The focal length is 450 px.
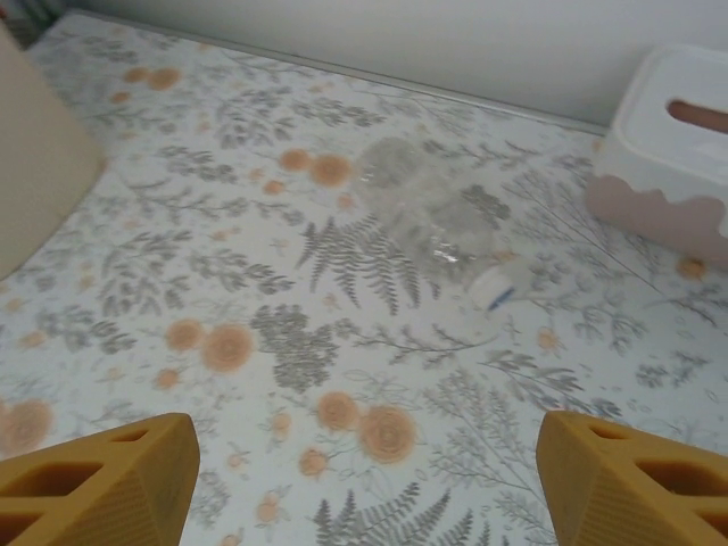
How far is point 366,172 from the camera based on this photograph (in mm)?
435

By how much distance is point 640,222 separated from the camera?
0.353 m

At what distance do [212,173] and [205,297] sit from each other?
0.141 m

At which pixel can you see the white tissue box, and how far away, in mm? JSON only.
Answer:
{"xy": [671, 137], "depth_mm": 311}

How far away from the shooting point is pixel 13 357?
0.387 m

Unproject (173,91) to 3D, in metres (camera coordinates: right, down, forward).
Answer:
(-0.226, -0.212, 0.524)

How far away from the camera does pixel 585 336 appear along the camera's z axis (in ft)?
1.116

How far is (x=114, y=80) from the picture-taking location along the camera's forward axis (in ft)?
1.792

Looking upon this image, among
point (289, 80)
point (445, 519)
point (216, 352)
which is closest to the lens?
point (445, 519)

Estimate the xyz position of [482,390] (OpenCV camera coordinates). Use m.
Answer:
(0.087, 0.088, 0.330)

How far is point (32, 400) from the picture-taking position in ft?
1.202

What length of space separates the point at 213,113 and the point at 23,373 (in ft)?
1.033

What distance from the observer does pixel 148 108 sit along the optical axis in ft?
1.689

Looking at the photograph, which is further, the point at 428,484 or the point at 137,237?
the point at 137,237

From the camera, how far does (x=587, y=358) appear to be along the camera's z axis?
0.332m

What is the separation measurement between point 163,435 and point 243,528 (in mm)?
274

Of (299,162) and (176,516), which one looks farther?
(299,162)

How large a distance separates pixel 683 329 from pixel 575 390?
0.321ft
